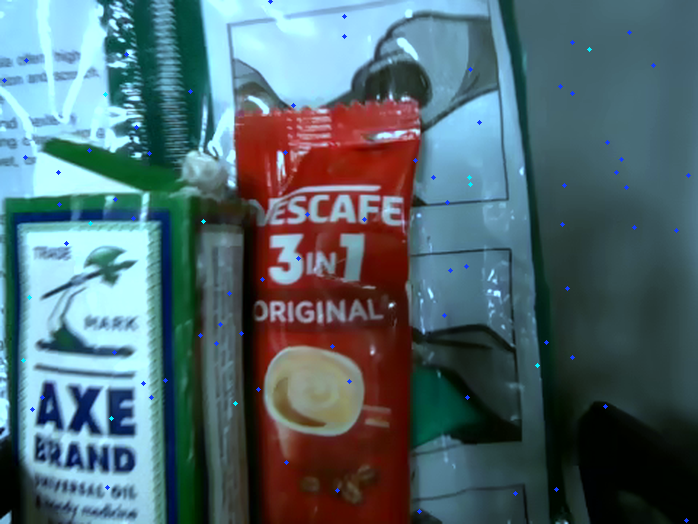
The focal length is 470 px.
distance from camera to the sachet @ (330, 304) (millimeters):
81
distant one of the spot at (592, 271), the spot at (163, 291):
spot at (592, 271)
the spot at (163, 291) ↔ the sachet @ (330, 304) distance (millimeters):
27
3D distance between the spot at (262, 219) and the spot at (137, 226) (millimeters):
22
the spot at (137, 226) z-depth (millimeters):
68
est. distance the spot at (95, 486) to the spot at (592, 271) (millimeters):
94
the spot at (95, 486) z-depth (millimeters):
67
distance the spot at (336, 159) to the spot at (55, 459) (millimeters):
65
